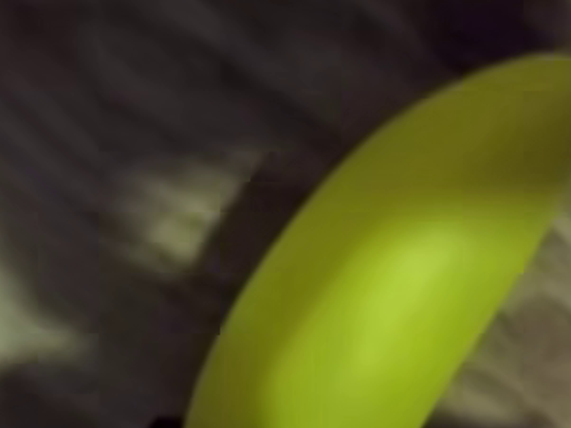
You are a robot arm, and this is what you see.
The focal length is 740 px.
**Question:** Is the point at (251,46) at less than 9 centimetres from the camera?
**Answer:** no

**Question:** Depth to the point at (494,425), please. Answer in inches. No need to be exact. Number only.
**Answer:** 6

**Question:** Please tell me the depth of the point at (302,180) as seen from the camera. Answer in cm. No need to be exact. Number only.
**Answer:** 14

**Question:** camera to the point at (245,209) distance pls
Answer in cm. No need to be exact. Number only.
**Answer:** 14

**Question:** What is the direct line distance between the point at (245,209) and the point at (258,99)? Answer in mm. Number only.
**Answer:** 21

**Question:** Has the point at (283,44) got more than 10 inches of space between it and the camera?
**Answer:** no

